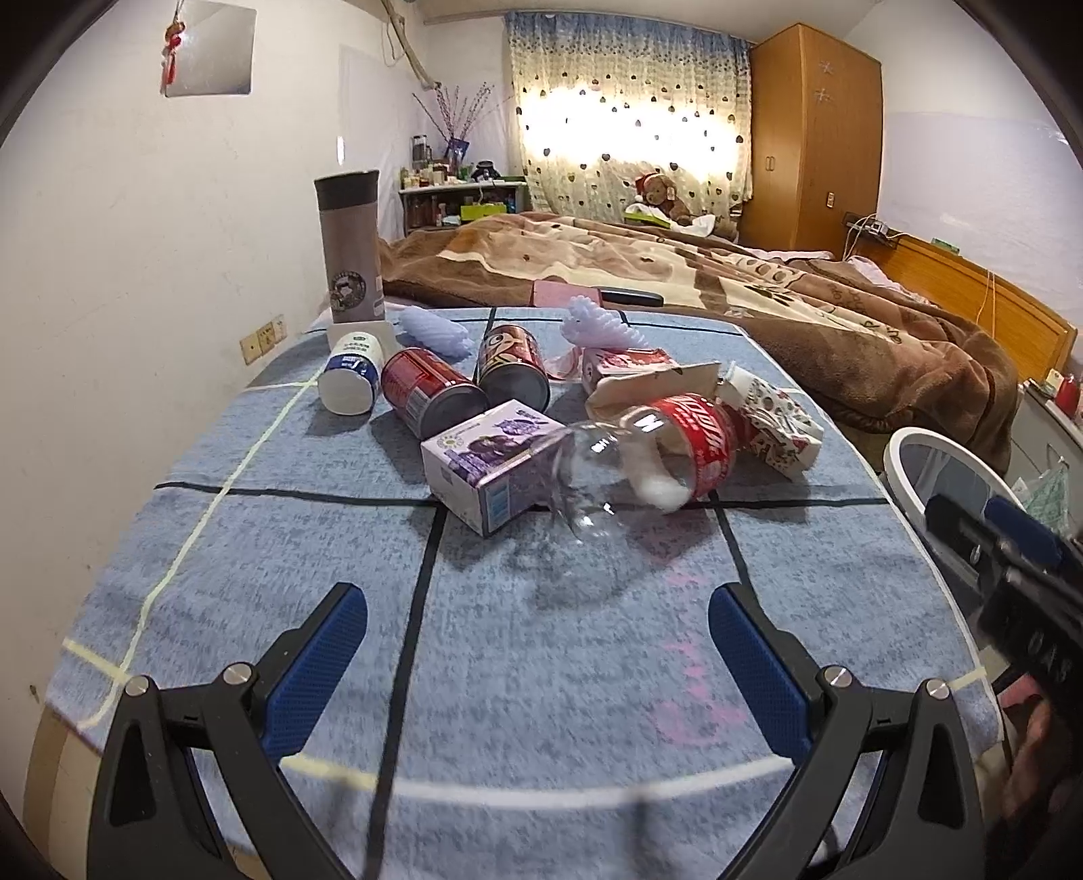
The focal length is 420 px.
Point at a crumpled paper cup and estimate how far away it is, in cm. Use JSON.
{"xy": [772, 413], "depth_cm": 22.4}
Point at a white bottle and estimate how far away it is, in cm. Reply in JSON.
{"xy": [349, 380], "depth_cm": 27.6}
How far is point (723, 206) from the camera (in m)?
2.043
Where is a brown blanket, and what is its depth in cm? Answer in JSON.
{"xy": [677, 271], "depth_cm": 90.4}
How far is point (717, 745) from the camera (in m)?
0.122
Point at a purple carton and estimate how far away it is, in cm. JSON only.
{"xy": [495, 468], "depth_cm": 19.7}
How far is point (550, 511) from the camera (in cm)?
22.4
